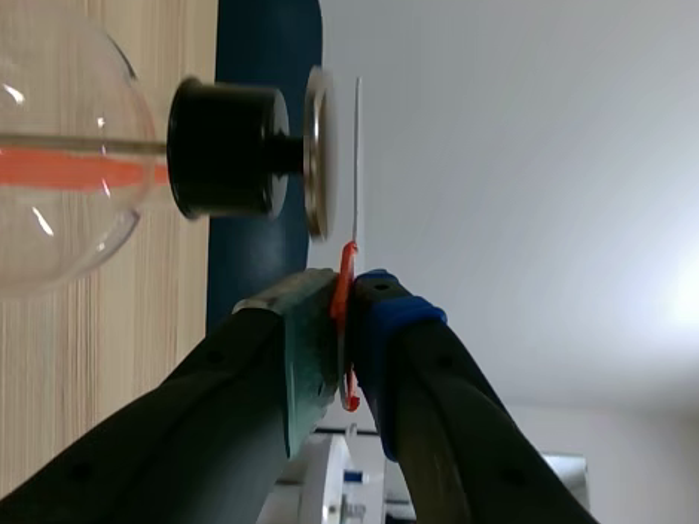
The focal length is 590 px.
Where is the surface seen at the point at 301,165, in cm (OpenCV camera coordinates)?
(-1.2, -2.5, 15.3)

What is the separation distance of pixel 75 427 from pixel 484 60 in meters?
0.931

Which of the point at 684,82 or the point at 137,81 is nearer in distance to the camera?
the point at 137,81

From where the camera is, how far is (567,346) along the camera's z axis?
1921 mm

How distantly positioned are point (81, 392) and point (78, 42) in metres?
0.195

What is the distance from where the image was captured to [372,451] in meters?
2.447

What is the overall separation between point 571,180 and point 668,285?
1.779 feet

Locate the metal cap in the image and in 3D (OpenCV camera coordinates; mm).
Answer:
(316, 151), at (-8, -27, 144)

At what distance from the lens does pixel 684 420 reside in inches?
92.20

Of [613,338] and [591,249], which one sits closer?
[591,249]

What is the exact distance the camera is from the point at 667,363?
195.4 centimetres

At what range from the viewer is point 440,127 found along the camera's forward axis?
1194mm

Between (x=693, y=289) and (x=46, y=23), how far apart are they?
169.3 centimetres

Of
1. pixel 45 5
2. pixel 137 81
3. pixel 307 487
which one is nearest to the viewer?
pixel 45 5

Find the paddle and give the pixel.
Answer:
(359,161)

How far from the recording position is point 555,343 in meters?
1.910

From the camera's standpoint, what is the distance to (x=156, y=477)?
6.7cm

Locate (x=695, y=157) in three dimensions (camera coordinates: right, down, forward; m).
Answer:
(0.727, -0.221, 1.160)

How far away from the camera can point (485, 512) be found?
2.35 inches
